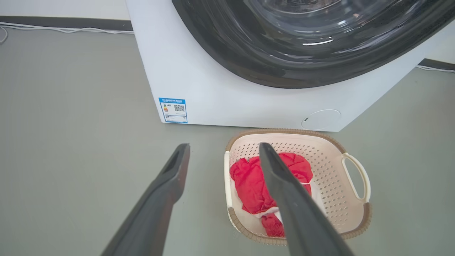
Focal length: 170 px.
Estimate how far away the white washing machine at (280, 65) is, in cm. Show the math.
Real span ≈ 60.5 cm
Edges: (144, 65), (415, 65)
Apparent span = 415 - 144 = 271 px
Depth = focal length * real span / apparent span = 170 * 60.5 / 271 = 38.0 cm
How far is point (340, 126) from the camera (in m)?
0.58
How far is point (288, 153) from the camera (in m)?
0.48
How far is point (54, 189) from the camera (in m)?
0.43
